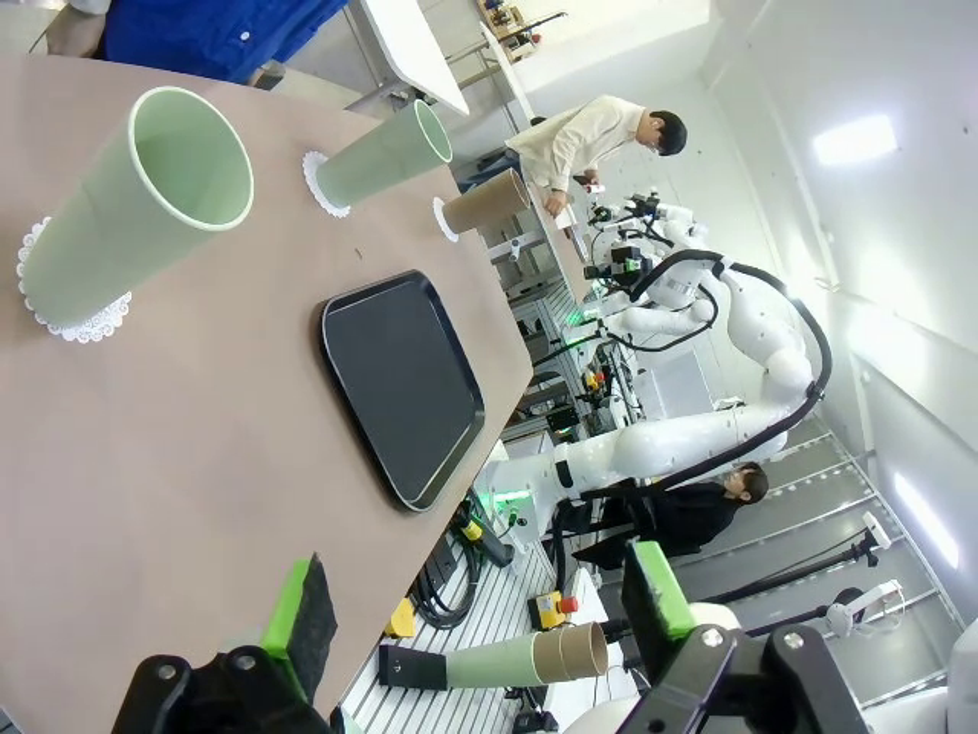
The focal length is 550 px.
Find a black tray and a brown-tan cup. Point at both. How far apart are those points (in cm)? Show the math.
Black tray: at (388, 343), depth ≈ 67.8 cm
Brown-tan cup: at (500, 198), depth ≈ 100.3 cm
Offset in the image plane ≈ 32.6 cm
Depth offset = 100.3 − 67.8 = 32.5 cm
Straight-line distance = √(offset in the image plane² + depth offset²) = √(32.6² + 32.5²) = 46.0 cm
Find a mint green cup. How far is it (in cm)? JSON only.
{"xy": [171, 182], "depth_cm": 27.0}
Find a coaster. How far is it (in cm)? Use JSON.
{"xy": [100, 328], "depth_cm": 31.2}
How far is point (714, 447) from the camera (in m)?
1.034
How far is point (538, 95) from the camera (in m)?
3.939
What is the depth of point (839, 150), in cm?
293.6
